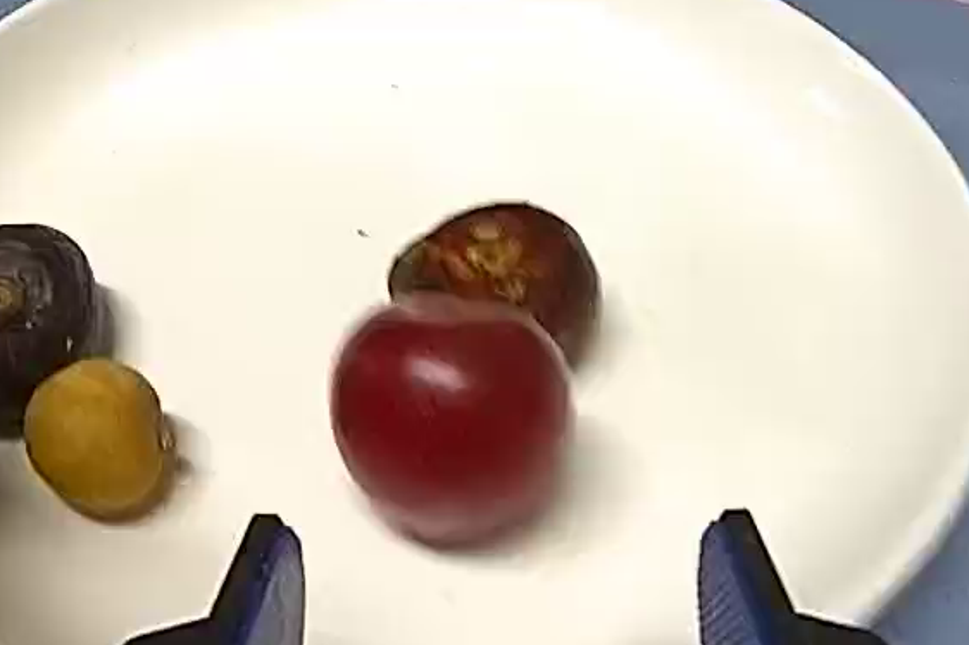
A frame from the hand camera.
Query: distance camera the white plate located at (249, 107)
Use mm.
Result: The depth is 279 millimeters.
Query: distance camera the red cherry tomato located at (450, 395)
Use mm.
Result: The depth is 170 millimeters.
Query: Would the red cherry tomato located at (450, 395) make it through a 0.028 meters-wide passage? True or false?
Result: False
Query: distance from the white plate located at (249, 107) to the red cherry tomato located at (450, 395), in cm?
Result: Approximately 14.1 centimeters.
